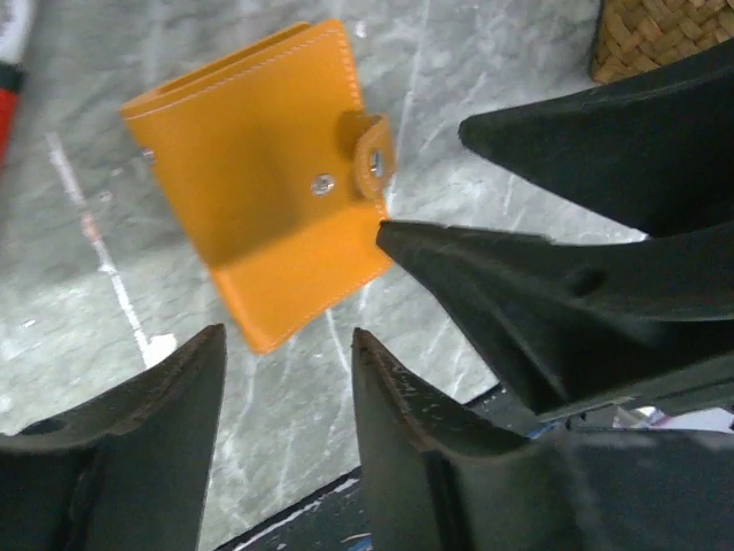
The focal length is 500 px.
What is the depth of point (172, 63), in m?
0.160
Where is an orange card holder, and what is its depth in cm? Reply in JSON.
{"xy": [271, 148], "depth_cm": 16.7}
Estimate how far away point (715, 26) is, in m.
0.195
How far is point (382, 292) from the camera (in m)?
0.242
